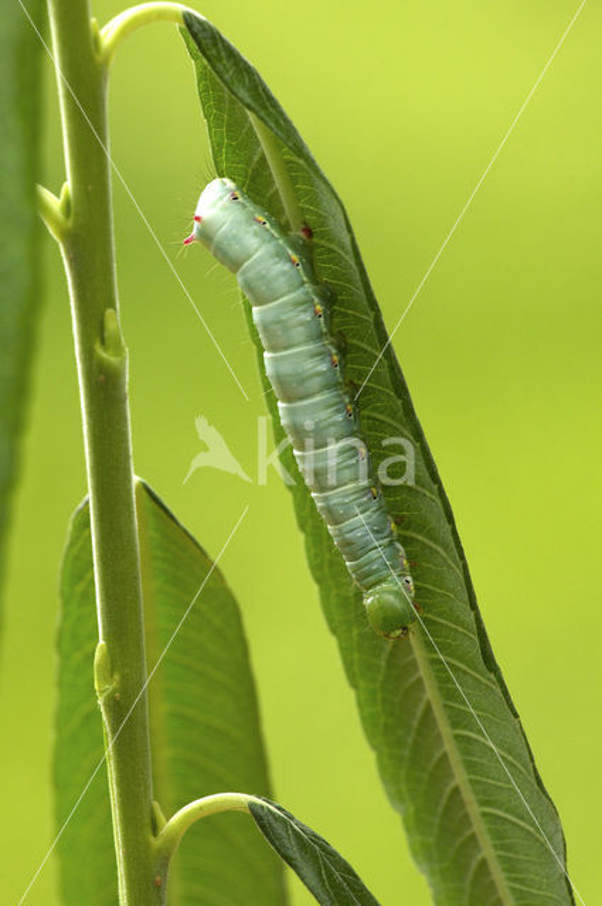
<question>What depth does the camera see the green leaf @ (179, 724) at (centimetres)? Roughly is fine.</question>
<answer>15 centimetres</answer>
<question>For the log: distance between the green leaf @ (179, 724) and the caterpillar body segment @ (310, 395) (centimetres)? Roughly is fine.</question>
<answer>3 centimetres</answer>
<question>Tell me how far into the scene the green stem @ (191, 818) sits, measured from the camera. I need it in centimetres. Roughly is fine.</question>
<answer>12 centimetres</answer>
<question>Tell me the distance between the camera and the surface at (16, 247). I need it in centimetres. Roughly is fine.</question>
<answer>9 centimetres</answer>
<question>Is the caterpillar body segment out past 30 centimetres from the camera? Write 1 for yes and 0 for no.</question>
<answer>0</answer>
